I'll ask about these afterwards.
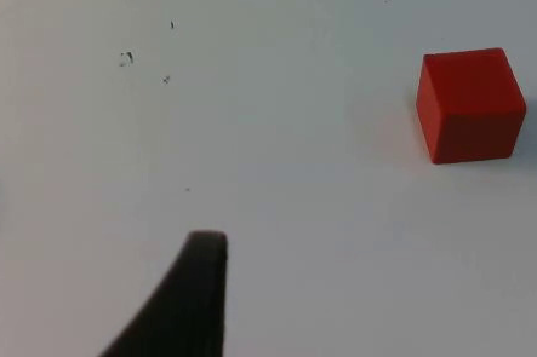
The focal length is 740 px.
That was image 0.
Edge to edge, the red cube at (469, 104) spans 69 mm.
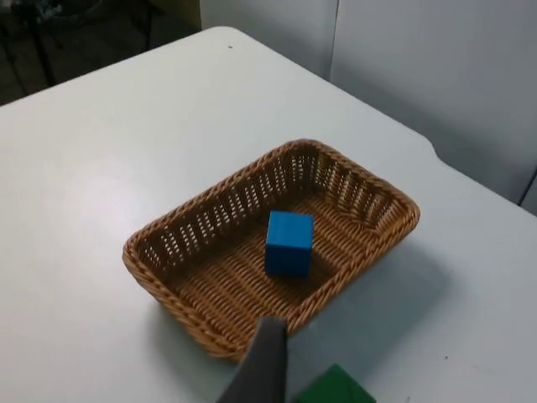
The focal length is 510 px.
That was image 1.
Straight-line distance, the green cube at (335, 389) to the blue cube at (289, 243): 158 mm.
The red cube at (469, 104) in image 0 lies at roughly 432 mm from the camera.
